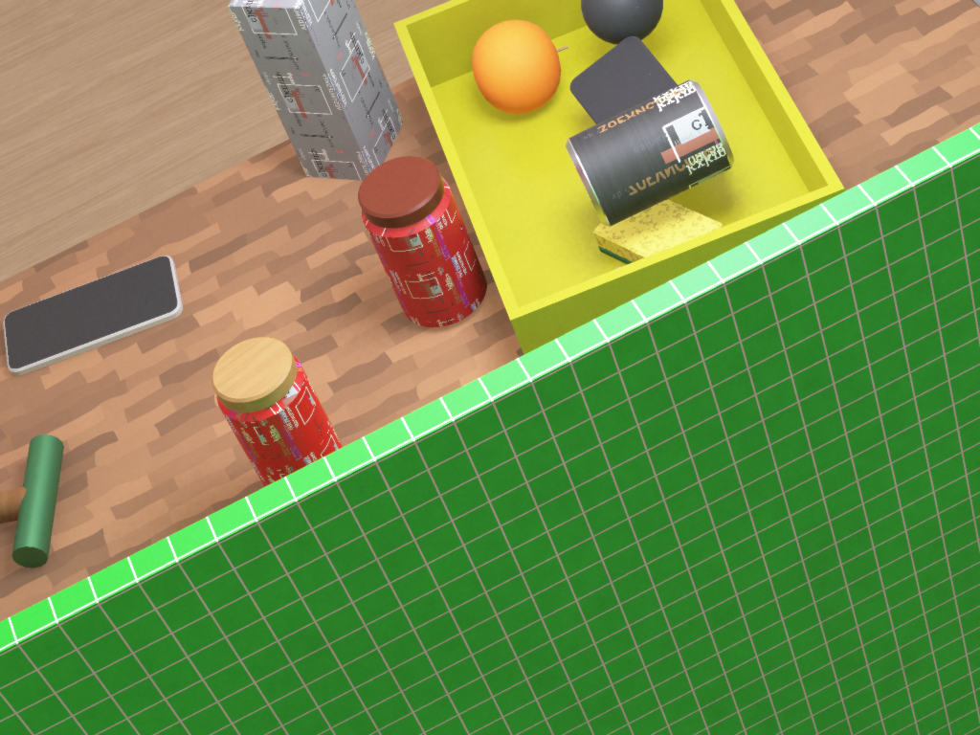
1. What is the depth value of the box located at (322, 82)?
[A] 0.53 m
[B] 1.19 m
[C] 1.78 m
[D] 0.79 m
[C] 1.78 m
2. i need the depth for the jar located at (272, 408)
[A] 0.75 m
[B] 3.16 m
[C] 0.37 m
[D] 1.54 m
[D] 1.54 m
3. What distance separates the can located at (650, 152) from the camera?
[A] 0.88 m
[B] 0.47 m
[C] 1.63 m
[C] 1.63 m
